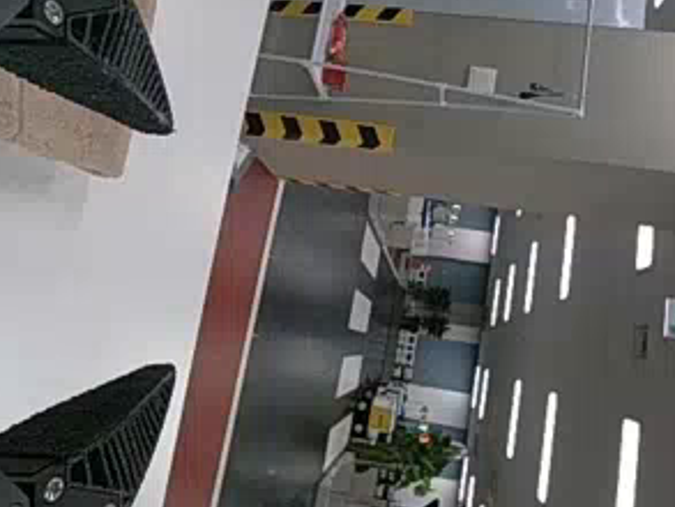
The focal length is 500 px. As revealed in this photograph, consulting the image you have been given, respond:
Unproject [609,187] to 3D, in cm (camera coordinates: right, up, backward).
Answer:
(131.3, 31.7, -232.5)

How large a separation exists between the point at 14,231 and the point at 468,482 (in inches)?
532.91

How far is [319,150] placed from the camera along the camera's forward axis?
2.591 m

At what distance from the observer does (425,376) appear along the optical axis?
1407.9cm

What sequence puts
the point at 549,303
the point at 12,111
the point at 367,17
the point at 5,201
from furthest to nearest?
1. the point at 549,303
2. the point at 367,17
3. the point at 5,201
4. the point at 12,111

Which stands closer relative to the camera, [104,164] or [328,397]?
[104,164]

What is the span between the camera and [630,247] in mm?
4298

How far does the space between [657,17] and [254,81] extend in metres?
4.014

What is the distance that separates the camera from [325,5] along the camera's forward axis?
2.069 m

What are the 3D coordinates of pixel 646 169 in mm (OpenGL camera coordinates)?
(1338, 364, -2073)

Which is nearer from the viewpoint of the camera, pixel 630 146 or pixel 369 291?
pixel 630 146

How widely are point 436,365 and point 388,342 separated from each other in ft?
9.224

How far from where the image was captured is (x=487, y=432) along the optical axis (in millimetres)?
10514

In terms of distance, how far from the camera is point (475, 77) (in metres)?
2.288

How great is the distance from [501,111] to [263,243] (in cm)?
169.2

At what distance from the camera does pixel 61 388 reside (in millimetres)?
442

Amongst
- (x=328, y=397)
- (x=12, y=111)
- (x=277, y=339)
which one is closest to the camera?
(x=12, y=111)

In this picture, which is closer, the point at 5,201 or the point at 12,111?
the point at 12,111

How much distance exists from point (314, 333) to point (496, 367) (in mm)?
7232

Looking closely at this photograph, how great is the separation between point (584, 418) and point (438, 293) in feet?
30.787

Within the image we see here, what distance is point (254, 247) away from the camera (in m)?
3.061

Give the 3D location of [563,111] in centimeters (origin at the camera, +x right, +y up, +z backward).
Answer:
(92.3, 57.9, -197.6)

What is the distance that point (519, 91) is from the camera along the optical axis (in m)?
2.259
